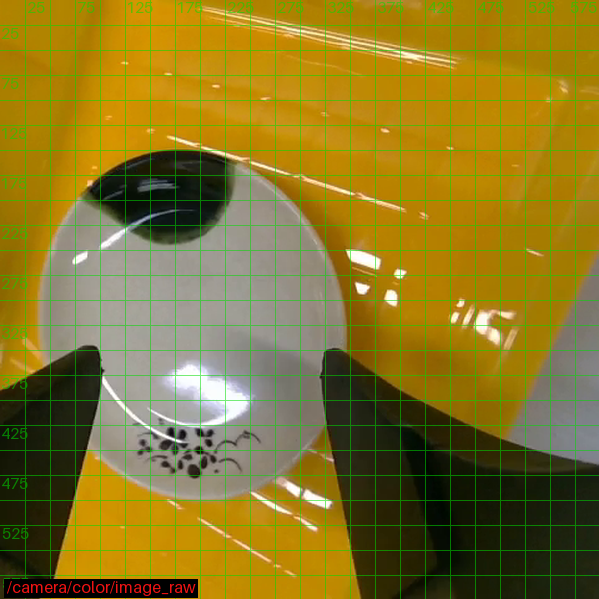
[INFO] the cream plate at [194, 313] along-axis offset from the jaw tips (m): 0.055
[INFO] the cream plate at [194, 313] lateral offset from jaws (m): 0.010 to the left
